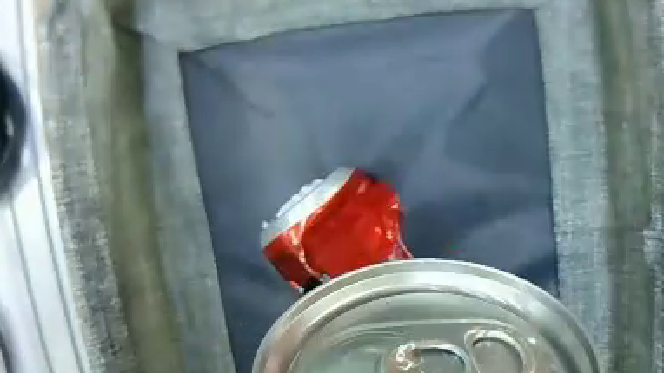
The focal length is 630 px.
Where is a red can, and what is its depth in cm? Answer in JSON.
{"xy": [338, 228], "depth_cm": 23.8}
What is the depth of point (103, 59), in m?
0.22
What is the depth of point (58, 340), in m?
0.45
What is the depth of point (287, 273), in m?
0.25
